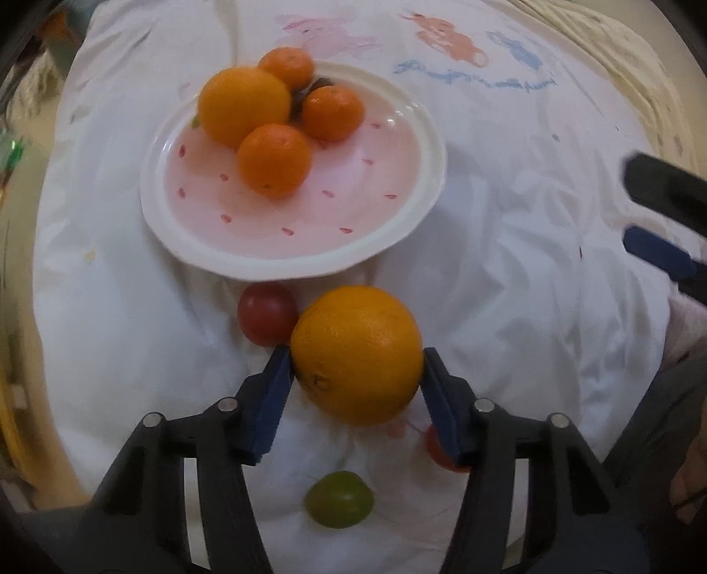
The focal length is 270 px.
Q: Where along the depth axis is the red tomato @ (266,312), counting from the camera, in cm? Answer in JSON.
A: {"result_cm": 12.2}
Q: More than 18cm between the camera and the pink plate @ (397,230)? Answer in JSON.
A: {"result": false}
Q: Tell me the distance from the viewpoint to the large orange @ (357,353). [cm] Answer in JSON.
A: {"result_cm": 9.6}
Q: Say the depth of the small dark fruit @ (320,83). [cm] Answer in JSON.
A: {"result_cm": 16.6}
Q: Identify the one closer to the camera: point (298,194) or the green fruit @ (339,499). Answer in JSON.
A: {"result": "green fruit @ (339,499)"}
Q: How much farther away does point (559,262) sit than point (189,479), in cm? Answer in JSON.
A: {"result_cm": 6.8}
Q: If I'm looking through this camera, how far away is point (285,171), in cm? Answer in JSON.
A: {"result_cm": 13.5}
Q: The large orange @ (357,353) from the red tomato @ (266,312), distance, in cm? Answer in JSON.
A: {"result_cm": 5.1}
